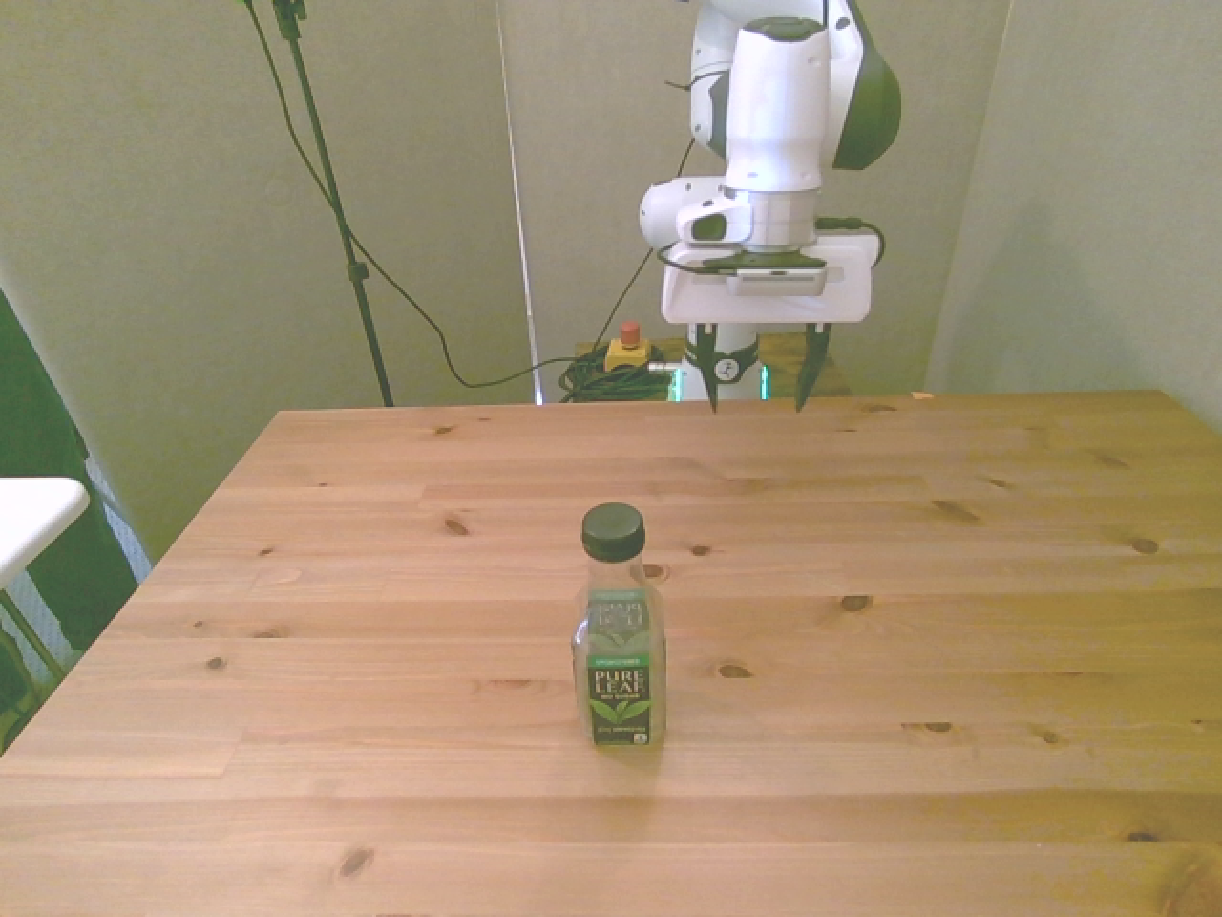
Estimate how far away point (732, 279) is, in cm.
70.4
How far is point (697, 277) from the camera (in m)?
0.704
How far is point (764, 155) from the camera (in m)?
0.632
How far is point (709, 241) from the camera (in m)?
0.672
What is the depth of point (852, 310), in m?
0.709
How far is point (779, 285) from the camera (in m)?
0.702
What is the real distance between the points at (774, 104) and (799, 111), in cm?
2.1
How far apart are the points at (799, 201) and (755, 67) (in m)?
0.112
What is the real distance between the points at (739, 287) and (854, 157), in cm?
16.8
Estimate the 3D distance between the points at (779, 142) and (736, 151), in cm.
4.3
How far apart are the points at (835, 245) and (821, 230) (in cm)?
2.1
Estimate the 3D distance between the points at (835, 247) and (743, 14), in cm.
32.3
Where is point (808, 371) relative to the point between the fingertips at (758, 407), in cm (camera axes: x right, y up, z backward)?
4.3, 3.4, 3.2
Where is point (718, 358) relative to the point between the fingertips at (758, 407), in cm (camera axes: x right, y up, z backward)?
-4.7, 4.7, 3.4
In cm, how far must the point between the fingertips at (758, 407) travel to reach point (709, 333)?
10.2
